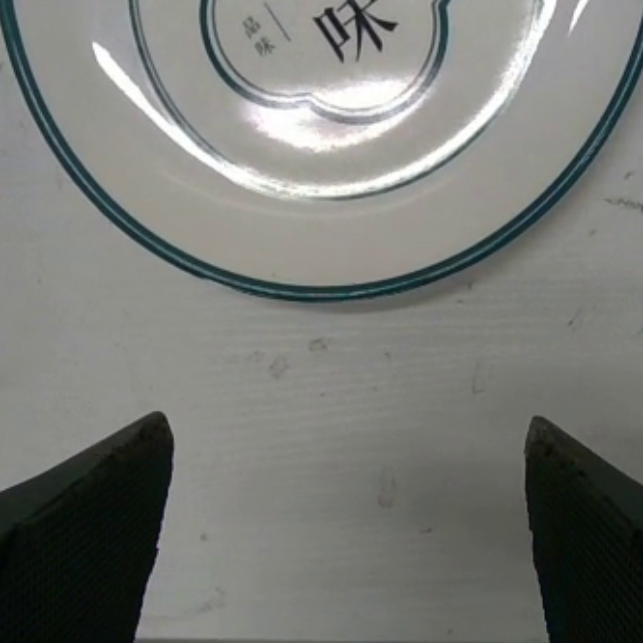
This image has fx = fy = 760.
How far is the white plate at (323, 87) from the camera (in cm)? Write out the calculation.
Actual size ≈ 16.9 cm
Edge pixels: (24, 87), (632, 87)
Size in the image = 632 - 24 = 608 px
Depth = focal length * actual size / size in the image = 760 * 16.9 / 608 = 21.1 cm
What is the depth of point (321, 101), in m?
0.214
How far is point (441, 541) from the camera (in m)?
0.248
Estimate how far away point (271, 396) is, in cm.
24.4
